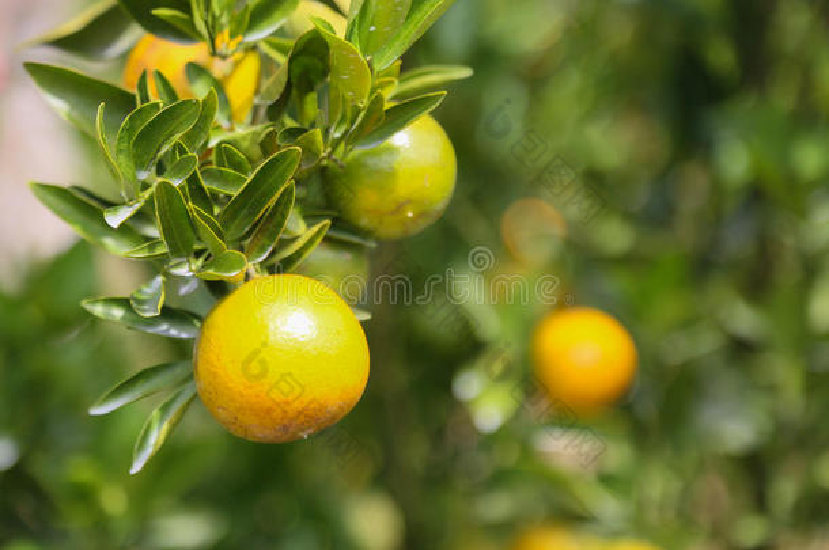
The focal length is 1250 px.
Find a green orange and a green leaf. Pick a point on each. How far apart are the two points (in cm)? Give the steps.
Green orange: pixel (396, 182), depth ≈ 45.5 cm
Green leaf: pixel (143, 323), depth ≈ 43.8 cm
Gap in the image plane ≈ 10.2 cm
Depth gap = 45.5 - 43.8 = 1.7 cm
Total distance = √(gap in the image plane² + depth gap²) = √(10.2² + 1.7²) = 10.3 cm
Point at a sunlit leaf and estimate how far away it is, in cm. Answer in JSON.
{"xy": [161, 427], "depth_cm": 42.5}
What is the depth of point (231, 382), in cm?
41.7
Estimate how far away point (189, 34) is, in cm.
46.5
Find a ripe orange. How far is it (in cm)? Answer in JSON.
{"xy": [280, 359], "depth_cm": 41.6}
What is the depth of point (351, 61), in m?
0.411
